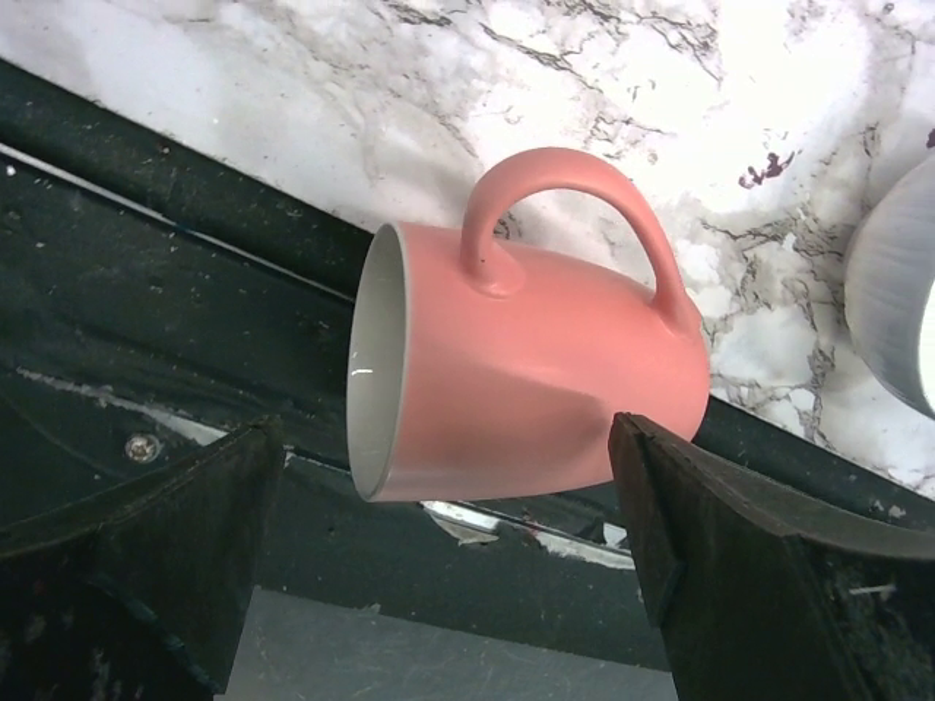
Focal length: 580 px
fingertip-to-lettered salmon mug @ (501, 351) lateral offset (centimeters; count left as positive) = -1.3
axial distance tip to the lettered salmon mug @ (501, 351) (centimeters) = 0.9
